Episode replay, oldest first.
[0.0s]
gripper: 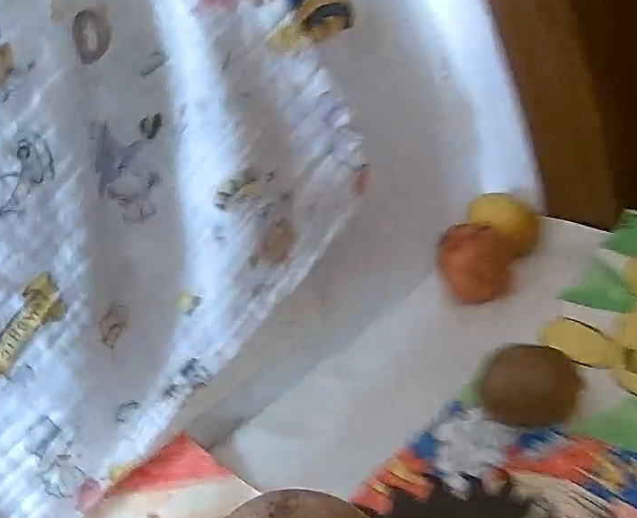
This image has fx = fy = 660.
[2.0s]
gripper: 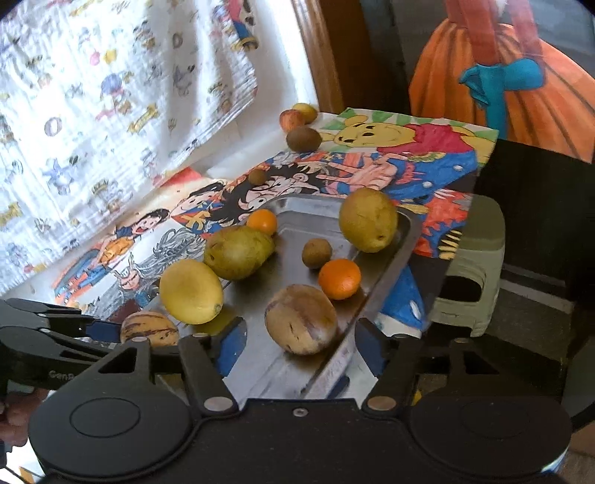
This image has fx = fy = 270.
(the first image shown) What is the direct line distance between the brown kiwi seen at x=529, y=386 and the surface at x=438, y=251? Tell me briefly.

Around 19.5 centimeters.

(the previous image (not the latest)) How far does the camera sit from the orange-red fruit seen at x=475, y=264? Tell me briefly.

Roughly 51.4 centimeters from the viewpoint.

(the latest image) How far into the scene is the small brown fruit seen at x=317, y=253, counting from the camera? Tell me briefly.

Somewhere near 24.3 centimeters.

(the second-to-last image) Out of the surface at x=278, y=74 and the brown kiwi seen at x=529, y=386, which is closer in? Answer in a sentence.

The brown kiwi seen at x=529, y=386 is the nearer one.

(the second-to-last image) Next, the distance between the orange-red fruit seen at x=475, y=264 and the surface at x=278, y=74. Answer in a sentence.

My estimate is 20.6 centimeters.

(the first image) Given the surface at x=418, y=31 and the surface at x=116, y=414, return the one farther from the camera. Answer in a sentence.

It would be the surface at x=418, y=31.

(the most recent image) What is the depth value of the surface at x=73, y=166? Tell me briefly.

Maybe 32.5 centimeters.

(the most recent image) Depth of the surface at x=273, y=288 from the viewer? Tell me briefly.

Around 24.8 centimeters.

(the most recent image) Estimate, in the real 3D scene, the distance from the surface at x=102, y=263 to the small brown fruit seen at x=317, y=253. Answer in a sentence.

I'd say 36.0 centimeters.

